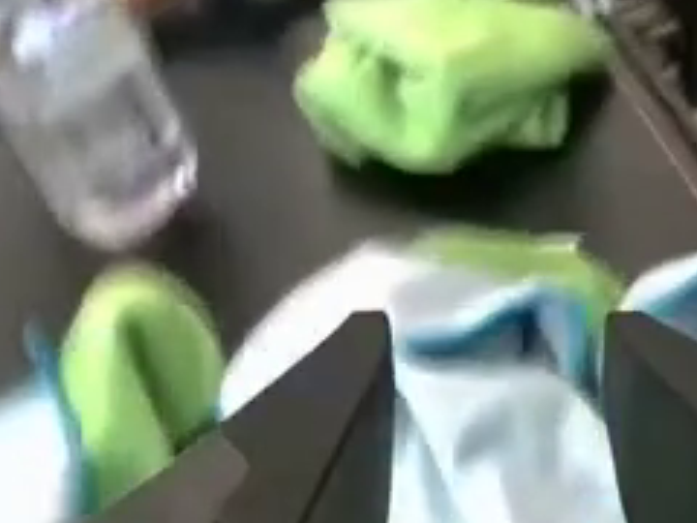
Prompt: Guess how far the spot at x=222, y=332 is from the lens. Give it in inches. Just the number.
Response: 17.6

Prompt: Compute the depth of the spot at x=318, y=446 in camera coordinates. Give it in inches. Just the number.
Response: 2.9

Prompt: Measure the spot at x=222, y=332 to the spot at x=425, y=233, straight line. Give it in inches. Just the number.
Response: 4.2

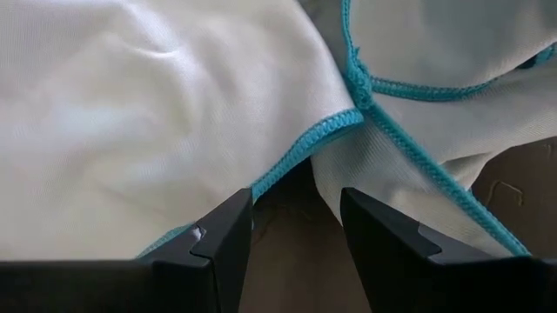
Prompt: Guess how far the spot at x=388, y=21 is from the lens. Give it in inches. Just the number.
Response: 5.0

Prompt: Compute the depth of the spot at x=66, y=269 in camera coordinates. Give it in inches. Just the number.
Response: 1.3

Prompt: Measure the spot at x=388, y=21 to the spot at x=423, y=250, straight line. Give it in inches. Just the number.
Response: 4.2

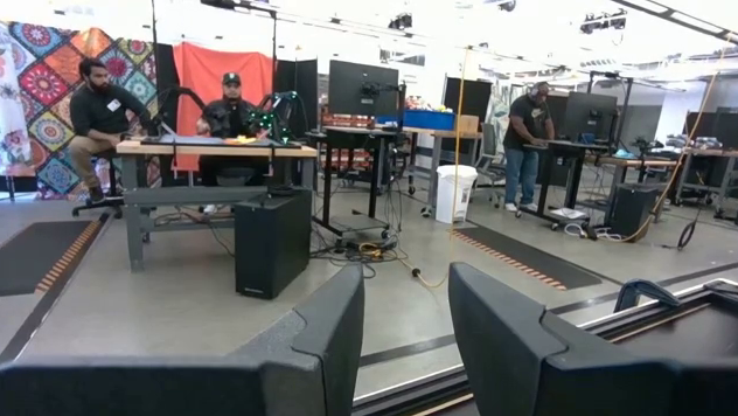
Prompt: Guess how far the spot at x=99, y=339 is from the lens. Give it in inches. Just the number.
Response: 63.2

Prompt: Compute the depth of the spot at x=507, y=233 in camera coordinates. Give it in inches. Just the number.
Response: 137.7

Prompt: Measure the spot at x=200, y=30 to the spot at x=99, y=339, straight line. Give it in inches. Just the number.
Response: 113.8

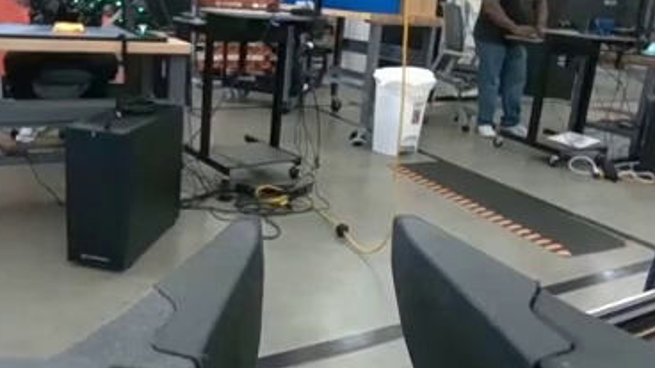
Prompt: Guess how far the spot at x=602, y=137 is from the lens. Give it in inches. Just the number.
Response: 151.5

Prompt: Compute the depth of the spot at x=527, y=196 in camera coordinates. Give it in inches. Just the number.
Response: 127.0

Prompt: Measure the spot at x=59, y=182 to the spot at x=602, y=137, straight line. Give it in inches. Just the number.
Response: 129.2

